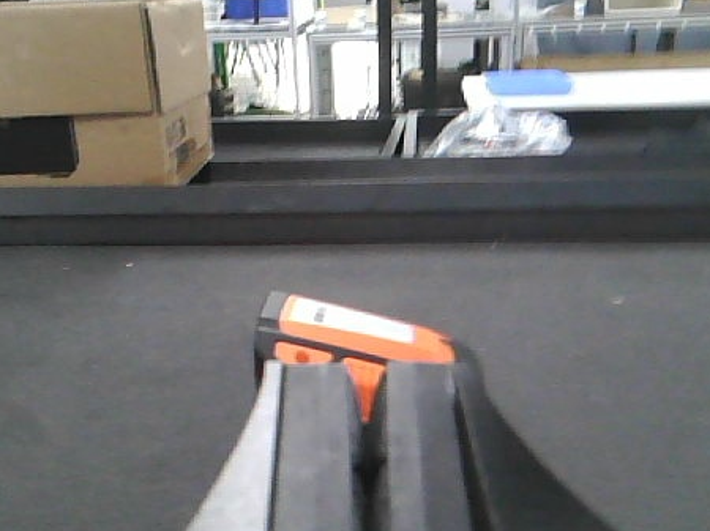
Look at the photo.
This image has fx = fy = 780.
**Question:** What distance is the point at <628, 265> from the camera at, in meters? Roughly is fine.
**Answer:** 0.86 meters

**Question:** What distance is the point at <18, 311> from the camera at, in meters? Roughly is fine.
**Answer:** 0.83 meters

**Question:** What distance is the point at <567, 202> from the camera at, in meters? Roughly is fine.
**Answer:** 0.93 meters

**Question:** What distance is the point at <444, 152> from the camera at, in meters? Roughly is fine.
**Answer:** 1.69 meters

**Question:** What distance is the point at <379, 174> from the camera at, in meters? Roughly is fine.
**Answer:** 1.21 meters

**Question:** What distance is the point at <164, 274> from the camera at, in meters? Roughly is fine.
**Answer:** 0.90 meters

